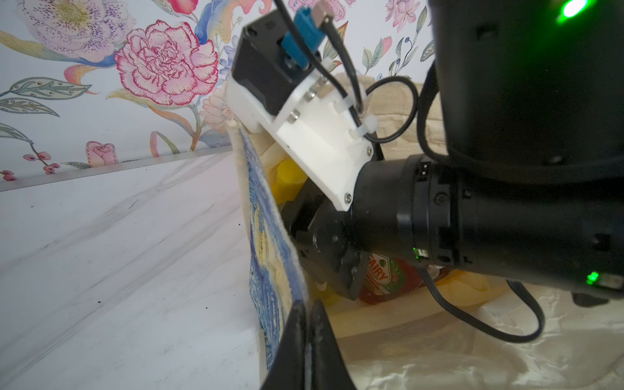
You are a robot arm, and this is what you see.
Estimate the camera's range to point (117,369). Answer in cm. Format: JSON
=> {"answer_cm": 26.7}
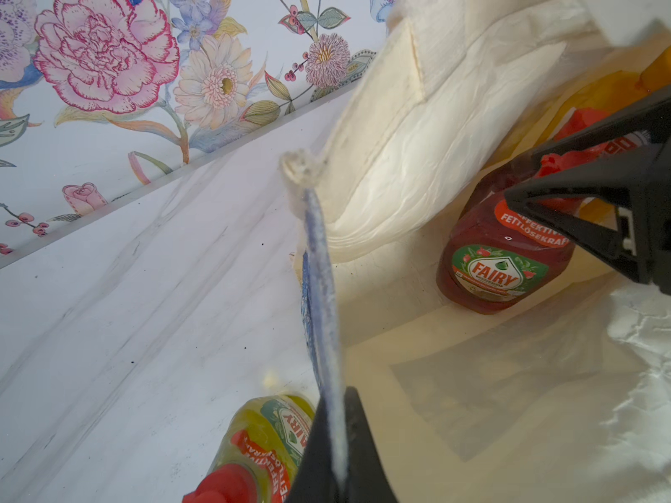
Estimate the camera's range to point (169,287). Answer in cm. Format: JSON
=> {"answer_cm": 38.9}
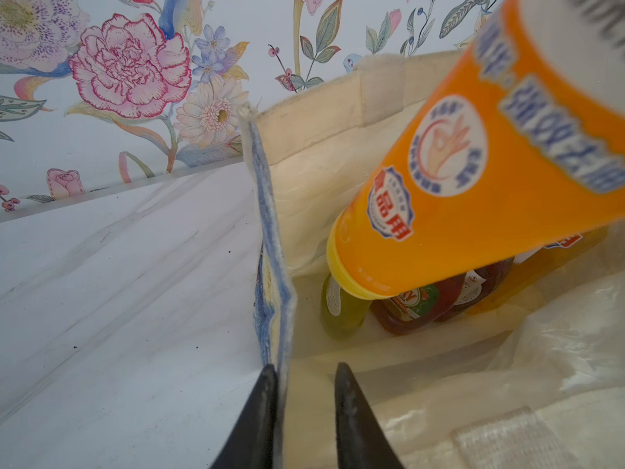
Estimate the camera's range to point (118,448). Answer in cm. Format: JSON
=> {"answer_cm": 27.4}
